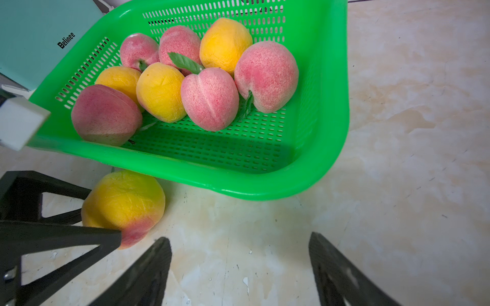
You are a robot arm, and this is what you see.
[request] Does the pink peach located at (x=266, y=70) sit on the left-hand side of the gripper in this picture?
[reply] No
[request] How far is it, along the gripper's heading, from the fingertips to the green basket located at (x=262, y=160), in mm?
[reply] 129 mm
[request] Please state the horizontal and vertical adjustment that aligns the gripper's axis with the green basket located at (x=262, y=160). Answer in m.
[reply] Right 0.028 m, down 0.023 m
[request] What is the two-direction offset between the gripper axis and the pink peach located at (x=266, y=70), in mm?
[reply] Right 28 mm, up 75 mm
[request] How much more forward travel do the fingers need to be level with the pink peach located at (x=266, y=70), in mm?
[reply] 148 mm
